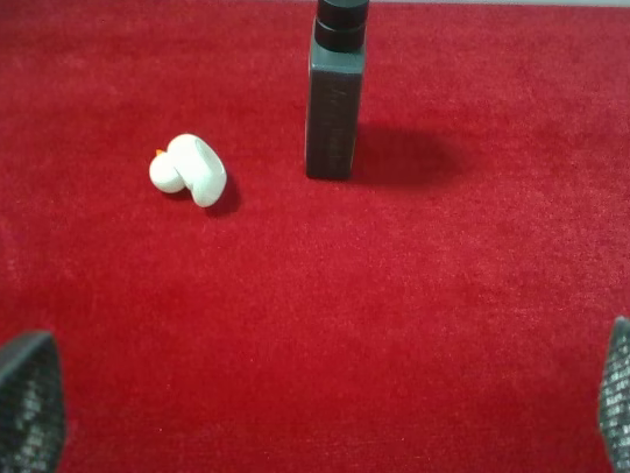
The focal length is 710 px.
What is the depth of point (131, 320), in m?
0.43
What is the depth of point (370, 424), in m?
0.40
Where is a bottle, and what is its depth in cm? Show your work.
Position in the image: (338, 41)
Opposite edges: (309, 70), (363, 74)
Size in the image = √((363 - 309)² + (74 - 70)²) = 54 px
True size ≈ 3.3 cm
Distance = focal length × true size / size in the image = 710 × 3.3 / 54 = 43.4 cm
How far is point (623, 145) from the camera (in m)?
0.56
